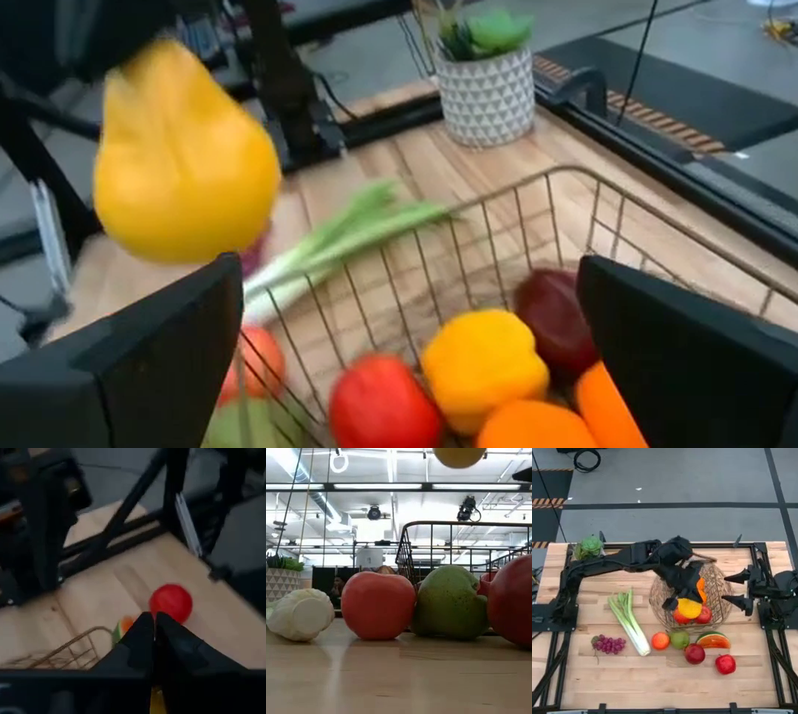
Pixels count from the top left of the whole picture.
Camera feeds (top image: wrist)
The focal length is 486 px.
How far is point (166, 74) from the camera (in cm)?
17.4
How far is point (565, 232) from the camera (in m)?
0.51
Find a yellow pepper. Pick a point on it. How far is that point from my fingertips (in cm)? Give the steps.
Where the fingertips would meet: pixel (418, 272), depth ≈ 10.9 cm
Yellow pepper: pixel (488, 357), depth ≈ 32.1 cm
Ahead = object depth − fingertip depth = 32.1 − 10.9 = 21.2 cm
Right of the fingertips ≈ 6.6 cm
Down from the fingertips ≈ 9.3 cm
Total distance = √(ahead² + right² + down²) = √(21.2² + 6.6² + 9.3²) = 24.1 cm
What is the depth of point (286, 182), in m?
0.73
